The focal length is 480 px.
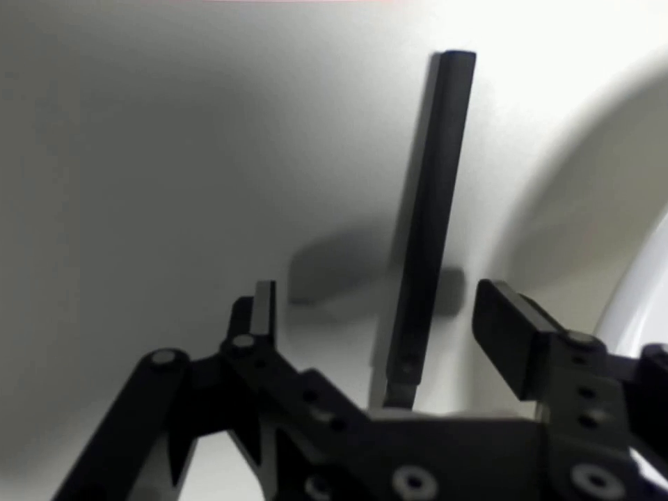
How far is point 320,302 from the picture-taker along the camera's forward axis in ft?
0.55

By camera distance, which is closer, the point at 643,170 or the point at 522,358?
the point at 522,358

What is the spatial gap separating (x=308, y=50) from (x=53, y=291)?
115 millimetres

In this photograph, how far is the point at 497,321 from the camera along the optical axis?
5.98 inches

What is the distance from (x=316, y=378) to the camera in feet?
0.33

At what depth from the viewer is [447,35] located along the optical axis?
0.15 metres

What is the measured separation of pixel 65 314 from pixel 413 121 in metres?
0.13

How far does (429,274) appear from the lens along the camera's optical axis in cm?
16.6

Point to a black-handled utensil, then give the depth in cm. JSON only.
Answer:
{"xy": [431, 222], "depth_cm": 16.1}

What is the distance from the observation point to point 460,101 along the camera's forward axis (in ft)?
0.50

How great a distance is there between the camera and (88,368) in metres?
0.16

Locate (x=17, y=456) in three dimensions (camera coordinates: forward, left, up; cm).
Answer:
(16.7, 11.8, -7.7)

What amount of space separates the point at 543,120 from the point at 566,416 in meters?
0.10

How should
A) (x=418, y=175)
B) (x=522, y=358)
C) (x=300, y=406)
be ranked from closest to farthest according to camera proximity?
(x=300, y=406) → (x=522, y=358) → (x=418, y=175)

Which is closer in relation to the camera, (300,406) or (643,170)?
(300,406)

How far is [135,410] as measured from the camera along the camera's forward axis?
93 millimetres

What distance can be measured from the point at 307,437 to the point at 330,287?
0.09 metres

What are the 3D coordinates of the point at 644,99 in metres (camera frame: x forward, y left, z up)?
(0.163, -0.098, 0.048)
